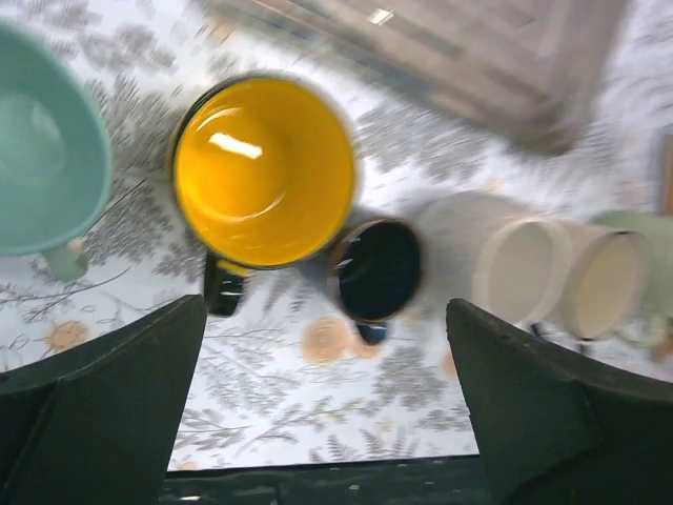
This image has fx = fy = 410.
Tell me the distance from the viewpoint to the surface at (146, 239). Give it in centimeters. 25.3 cm.
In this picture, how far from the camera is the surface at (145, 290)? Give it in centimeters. 26.1 cm.
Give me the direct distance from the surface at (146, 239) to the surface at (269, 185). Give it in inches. 3.3 in.
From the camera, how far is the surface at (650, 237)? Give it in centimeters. 36.3 cm.
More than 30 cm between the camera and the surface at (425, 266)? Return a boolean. False
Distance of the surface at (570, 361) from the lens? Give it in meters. 0.087 m.
